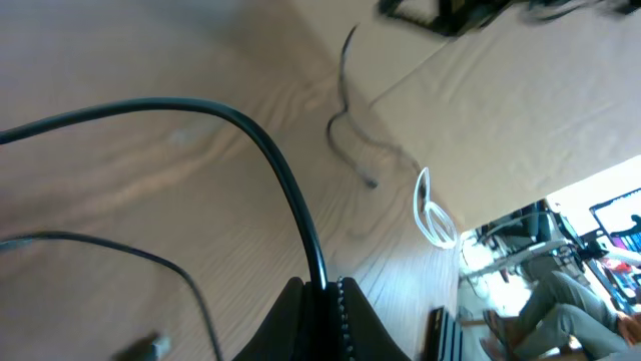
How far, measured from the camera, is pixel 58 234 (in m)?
0.231

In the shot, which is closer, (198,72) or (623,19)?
(198,72)

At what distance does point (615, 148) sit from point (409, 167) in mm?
399

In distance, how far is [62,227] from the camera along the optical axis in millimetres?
235

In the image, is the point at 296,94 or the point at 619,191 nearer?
the point at 296,94

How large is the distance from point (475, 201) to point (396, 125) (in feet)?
0.873

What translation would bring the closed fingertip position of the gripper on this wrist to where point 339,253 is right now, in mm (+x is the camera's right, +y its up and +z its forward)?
(22, -64, 344)

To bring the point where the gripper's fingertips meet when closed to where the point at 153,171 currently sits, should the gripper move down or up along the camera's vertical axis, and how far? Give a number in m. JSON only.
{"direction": "up", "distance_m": 0.042}

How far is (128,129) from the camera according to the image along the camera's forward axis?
1.019 ft

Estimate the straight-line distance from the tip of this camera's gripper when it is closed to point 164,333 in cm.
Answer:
21.1

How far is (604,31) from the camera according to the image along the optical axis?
0.572 metres

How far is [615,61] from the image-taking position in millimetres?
583

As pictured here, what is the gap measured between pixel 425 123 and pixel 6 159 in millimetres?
717

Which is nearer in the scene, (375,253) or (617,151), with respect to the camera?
(375,253)

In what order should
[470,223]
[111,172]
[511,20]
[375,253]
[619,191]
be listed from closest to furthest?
[111,172]
[375,253]
[511,20]
[470,223]
[619,191]

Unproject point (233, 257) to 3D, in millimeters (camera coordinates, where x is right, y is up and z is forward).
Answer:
(-89, -76, 324)

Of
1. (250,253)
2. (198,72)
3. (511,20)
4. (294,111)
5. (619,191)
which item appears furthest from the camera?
(619,191)

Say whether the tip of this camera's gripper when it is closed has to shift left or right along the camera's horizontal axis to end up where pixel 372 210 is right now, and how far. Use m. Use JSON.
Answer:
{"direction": "right", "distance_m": 0.084}

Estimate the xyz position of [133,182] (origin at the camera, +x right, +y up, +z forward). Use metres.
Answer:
(-0.169, -0.001, 0.288)

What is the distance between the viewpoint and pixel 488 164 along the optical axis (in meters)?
0.745

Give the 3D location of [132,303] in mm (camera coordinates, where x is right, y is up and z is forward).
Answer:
(-143, -92, 242)

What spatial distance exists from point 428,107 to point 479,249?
9.380ft

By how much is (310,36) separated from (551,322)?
1717 mm

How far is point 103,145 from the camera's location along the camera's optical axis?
0.938 ft

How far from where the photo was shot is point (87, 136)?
28.0 cm

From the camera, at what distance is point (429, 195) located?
0.773 meters

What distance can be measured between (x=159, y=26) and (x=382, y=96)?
505 mm
